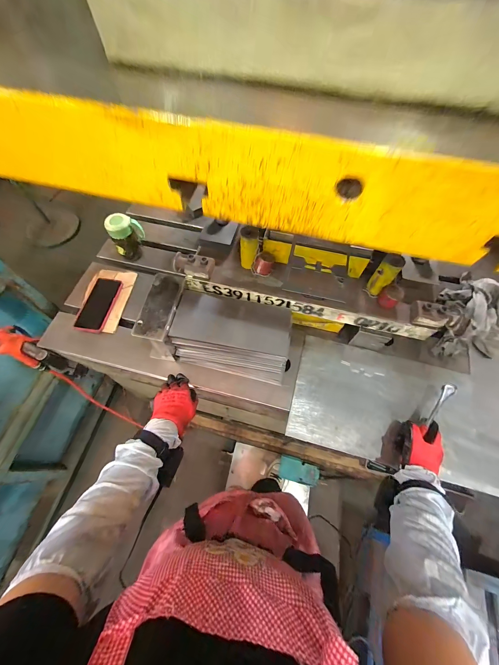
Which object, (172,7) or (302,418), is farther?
(302,418)

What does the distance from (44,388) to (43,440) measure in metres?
0.253

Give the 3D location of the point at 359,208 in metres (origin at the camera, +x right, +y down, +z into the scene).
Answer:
(0.098, -0.111, 0.233)

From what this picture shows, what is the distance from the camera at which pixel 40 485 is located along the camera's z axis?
3.756 feet

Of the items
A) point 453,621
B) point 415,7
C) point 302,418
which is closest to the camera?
point 415,7

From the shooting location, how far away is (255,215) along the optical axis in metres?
0.269

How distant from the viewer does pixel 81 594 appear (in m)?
0.261

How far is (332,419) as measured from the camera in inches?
23.99

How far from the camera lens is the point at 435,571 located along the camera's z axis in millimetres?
317

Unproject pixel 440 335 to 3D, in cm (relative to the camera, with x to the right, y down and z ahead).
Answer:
(50.4, 0.9, 69.1)

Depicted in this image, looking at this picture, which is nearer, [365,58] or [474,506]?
[365,58]

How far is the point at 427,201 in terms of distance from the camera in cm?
21.2

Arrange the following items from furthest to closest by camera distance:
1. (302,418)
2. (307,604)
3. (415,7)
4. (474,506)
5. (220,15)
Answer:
(474,506) → (302,418) → (307,604) → (220,15) → (415,7)

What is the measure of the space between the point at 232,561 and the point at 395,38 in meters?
0.461

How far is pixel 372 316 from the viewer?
584 mm

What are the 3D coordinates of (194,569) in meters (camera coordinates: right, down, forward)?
(-0.051, 0.217, 0.240)

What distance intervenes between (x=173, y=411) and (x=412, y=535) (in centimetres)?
42.2

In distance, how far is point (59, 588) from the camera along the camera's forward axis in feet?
0.822

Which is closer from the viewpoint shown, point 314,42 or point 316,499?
point 314,42

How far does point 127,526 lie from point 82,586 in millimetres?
116

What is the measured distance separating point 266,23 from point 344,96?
8.1cm

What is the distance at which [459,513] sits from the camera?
1.454 meters

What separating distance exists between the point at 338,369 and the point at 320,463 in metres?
0.856
